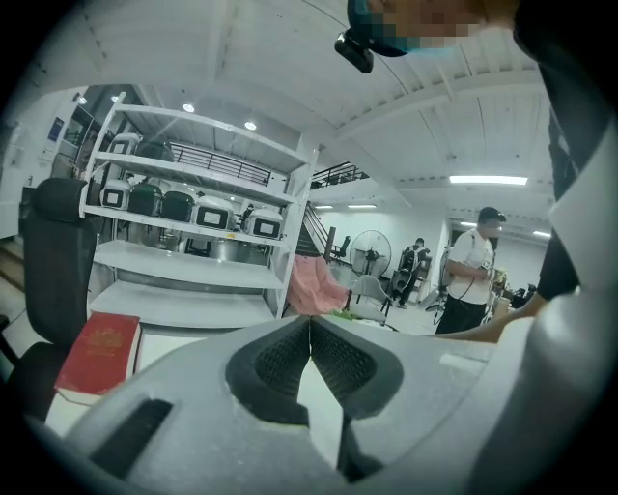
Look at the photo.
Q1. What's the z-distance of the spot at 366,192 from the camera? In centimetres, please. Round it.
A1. It's 442 cm away.

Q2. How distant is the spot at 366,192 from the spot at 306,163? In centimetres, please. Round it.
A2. Around 366 cm.

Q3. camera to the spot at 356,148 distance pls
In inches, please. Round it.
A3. Roughly 91 in from the viewpoint.

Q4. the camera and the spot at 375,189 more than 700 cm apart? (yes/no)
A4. no

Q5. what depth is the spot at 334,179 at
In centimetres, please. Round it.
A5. The camera is 599 cm from the spot at 334,179.

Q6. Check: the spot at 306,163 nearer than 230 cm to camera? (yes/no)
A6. yes

